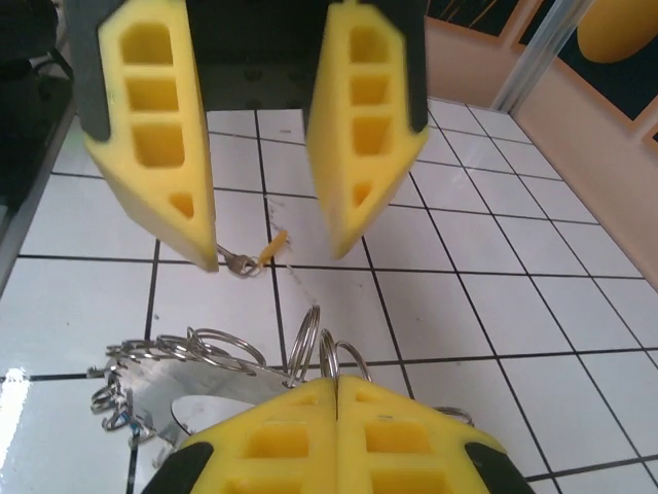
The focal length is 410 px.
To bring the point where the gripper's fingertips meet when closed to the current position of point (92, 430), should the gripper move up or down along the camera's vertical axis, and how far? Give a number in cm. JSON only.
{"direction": "down", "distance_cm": 7.5}

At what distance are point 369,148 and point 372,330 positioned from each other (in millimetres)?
263

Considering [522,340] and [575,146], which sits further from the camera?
[575,146]

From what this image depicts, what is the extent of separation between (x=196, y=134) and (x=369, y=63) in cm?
5.3

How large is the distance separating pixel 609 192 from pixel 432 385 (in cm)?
50.3

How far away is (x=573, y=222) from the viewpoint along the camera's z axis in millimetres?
579

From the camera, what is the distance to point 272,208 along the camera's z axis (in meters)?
0.423

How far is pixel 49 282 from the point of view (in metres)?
0.300

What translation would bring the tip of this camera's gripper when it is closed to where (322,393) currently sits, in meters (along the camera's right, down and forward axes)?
(-0.003, -0.006, -0.011)

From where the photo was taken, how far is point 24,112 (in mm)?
364

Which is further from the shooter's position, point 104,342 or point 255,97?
point 104,342

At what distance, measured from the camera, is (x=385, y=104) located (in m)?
0.106

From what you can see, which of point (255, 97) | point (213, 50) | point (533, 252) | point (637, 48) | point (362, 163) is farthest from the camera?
point (637, 48)

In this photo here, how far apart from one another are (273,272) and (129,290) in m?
0.119

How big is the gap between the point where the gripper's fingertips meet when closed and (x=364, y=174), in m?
0.055

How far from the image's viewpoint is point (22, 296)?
0.288 meters

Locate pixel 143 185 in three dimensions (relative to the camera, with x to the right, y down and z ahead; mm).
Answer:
(-42, -15, 91)

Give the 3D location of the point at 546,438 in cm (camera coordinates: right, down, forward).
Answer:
(18.0, 15.5, 33.2)

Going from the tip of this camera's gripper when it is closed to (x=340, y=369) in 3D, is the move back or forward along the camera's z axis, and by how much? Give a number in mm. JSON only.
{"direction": "forward", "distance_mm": 230}

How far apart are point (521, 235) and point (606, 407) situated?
22.1 cm

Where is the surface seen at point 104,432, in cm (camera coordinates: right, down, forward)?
(-13.8, 11.1, 24.7)

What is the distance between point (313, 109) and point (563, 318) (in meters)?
0.417

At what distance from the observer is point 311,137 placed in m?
0.137

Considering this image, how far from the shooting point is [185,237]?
0.093 m

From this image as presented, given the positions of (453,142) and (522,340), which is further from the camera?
(453,142)

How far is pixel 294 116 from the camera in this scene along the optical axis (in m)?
0.555

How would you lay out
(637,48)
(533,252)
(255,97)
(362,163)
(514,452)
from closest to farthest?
(362,163) < (255,97) < (514,452) < (533,252) < (637,48)
